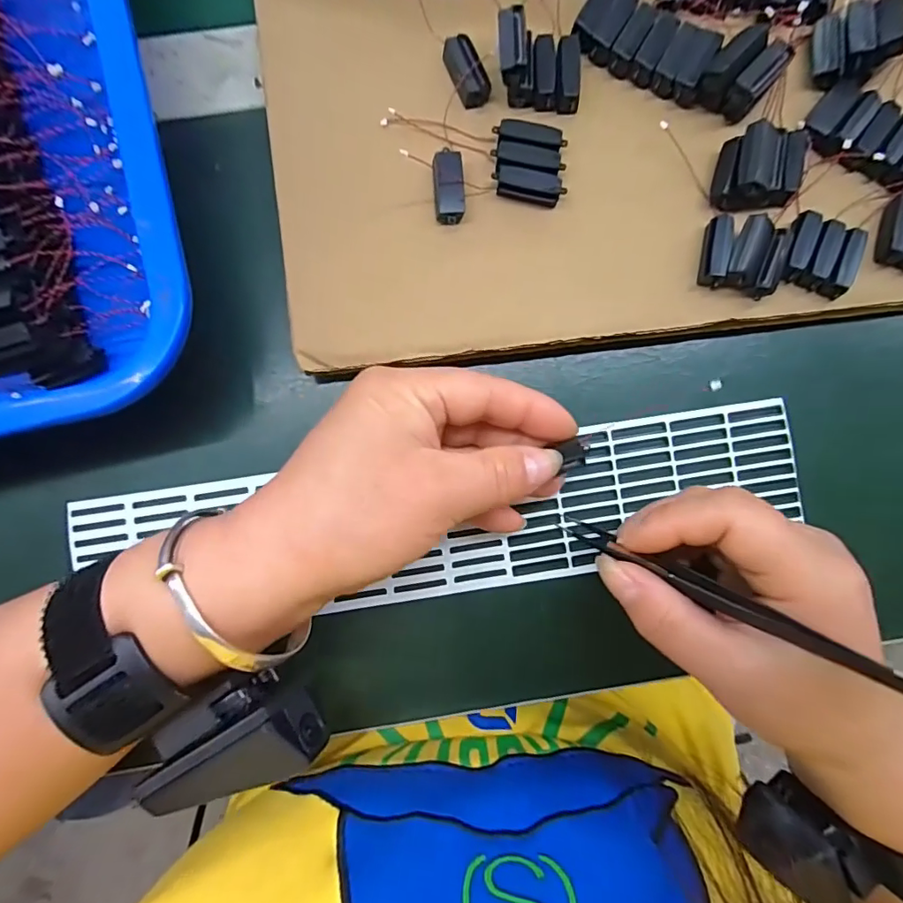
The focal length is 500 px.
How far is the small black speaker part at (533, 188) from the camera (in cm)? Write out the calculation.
Opposite edges: (493, 177), (565, 192)
Physical span ≈ 3.2 cm
Span in pixels = √((565 - 493)² + (192 - 177)²) = 74 px
Distance from the camera = focal length · physical span / span in pixels = 500 · 3.2 / 74 = 21.6 cm
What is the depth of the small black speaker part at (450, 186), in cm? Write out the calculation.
Opposite edges: (445, 147), (451, 225)
Physical span ≈ 3.4 cm
Span in pixels = √((451 - 445)² + (225 - 147)²) = 78 px
Distance from the camera = focal length · physical span / span in pixels = 500 · 3.4 / 78 = 21.8 cm
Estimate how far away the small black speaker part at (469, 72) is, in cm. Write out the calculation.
Opposite edges: (449, 36), (482, 106)
Physical span ≈ 3.4 cm
Span in pixels = √((482 - 449)² + (106 - 36)²) = 77 px
Distance from the camera = focal length · physical span / span in pixels = 500 · 3.4 / 77 = 22.1 cm
